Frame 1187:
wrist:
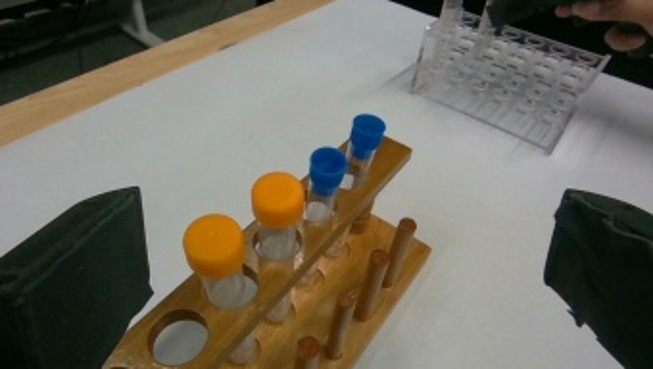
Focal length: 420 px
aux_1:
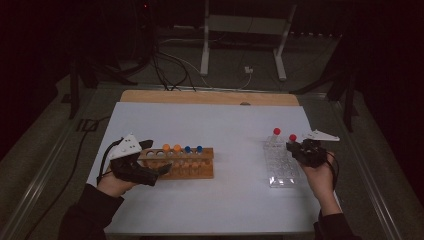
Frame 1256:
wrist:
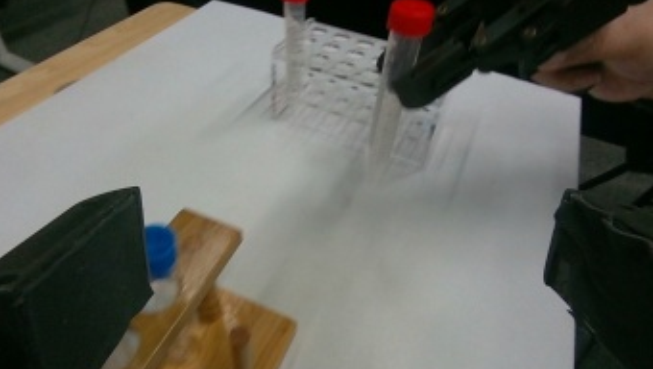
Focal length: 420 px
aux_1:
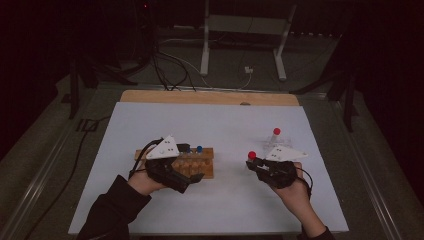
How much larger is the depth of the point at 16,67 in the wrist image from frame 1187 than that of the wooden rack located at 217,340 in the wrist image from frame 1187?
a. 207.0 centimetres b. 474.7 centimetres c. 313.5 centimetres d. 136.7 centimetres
d.
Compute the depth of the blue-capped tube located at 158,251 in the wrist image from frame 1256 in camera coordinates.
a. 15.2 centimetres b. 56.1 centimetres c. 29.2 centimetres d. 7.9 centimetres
a.
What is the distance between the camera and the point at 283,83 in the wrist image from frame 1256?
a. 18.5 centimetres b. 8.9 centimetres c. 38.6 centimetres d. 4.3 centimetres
c.
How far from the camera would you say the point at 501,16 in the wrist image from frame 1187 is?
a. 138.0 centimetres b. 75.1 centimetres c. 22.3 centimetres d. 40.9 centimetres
d.
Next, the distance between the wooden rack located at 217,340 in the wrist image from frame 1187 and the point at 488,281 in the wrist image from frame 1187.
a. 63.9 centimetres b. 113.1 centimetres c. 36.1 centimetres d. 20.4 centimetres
d.
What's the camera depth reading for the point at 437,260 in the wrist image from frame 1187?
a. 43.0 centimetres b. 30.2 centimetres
b.
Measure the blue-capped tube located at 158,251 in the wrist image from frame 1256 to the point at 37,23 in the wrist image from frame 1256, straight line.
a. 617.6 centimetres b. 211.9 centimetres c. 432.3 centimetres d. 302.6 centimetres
b.
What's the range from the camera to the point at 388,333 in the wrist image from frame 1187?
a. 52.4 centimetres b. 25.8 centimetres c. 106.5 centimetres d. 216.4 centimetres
b.
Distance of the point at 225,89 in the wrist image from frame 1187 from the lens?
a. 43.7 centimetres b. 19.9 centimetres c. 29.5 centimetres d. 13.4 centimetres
a.
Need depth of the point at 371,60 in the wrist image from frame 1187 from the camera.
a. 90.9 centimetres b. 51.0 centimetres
b.
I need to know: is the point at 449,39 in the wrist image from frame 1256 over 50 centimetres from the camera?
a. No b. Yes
a.
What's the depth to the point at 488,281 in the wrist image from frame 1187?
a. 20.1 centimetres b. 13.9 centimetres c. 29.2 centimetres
c.
